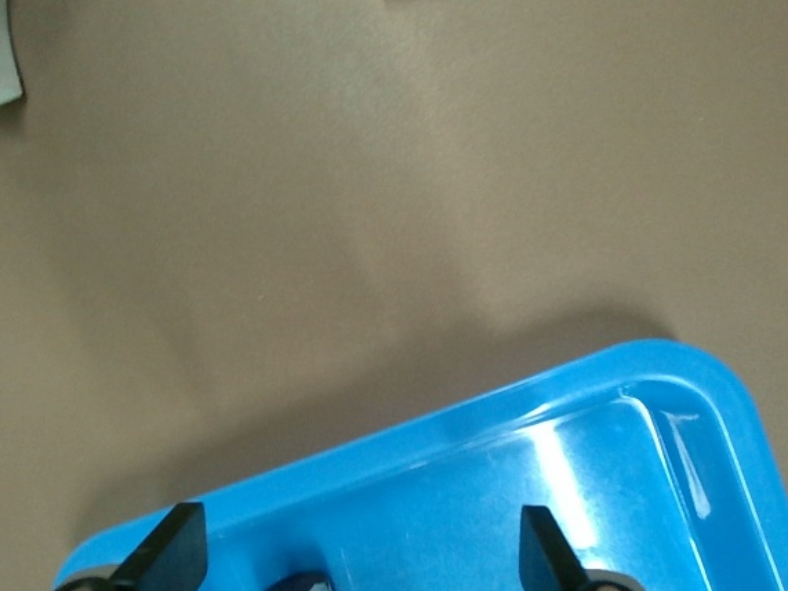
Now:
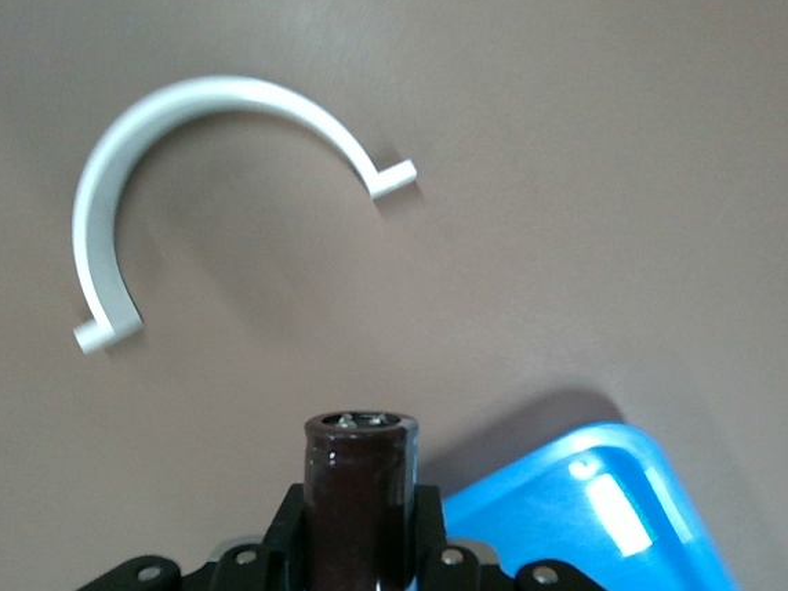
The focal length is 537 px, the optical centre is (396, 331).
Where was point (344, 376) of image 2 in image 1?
[288, 226]
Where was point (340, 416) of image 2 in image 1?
moved
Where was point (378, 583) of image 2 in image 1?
moved
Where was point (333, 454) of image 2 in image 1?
moved
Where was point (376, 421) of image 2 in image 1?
moved
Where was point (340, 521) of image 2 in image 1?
moved
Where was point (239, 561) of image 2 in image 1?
on the gripper
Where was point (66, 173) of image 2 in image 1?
out of view
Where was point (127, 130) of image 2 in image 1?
out of view
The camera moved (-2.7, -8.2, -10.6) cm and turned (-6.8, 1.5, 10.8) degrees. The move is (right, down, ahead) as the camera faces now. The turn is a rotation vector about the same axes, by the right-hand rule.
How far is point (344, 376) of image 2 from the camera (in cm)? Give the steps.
Match in image 1: (288, 226)
Lens distortion: small
Corrected for the turn = (288, 226) rotated by (6.8, -1.5, -10.8) degrees = (245, 182)
Disparity in y = 182 - 376 = -194 px
Pixels from centre = 182 - 331 = -149 px
Depth = (focal length * move down - pixels from centre * move ahead) / disparity = (537 * (-8.2) - (-149) * (-10.6)) / (-194) = (-4403.4 - 1579.4) / (-194) = -5982.8 / (-194) = 30.8 cm
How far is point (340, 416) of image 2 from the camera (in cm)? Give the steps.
Match in image 1: it moved, so can't triangulate
Depth ≈ 15.1 cm
